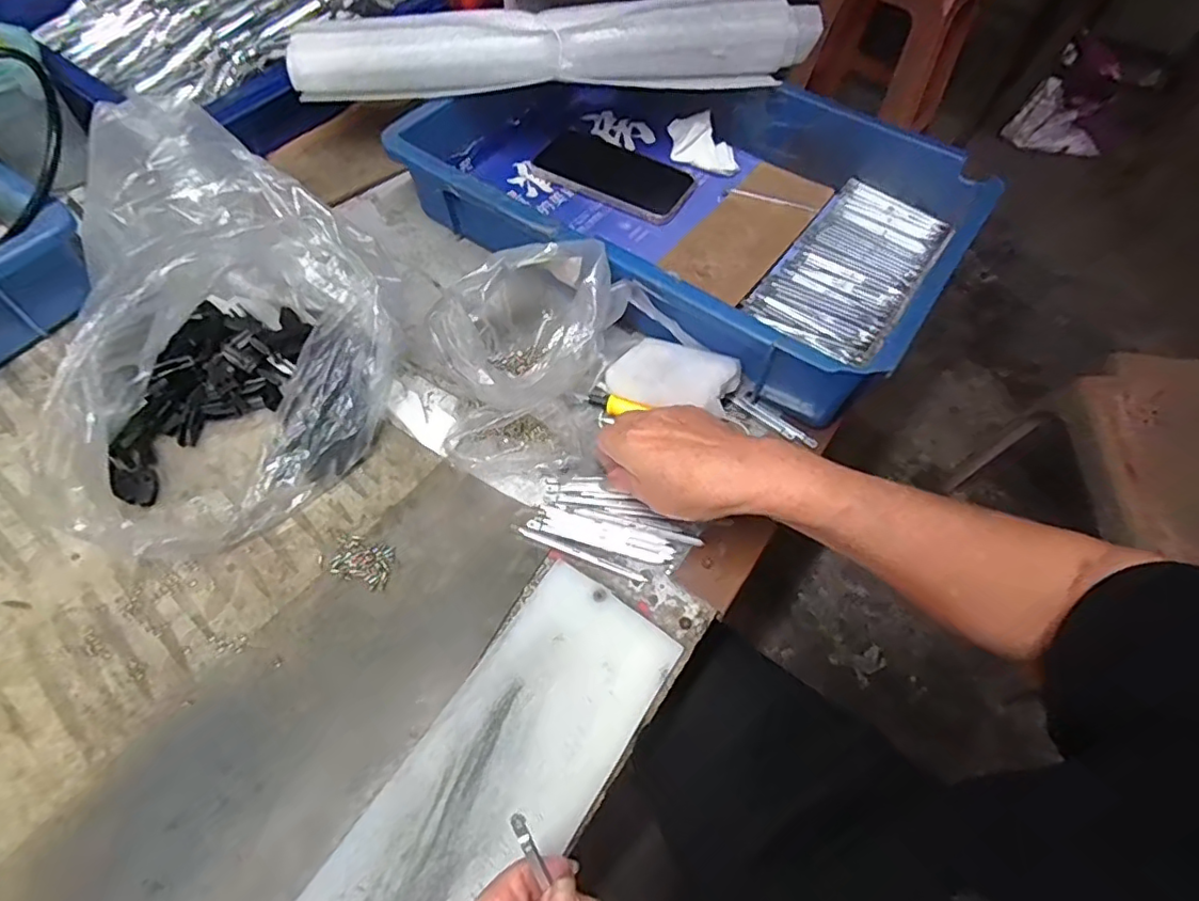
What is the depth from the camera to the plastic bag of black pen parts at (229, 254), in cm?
40.5
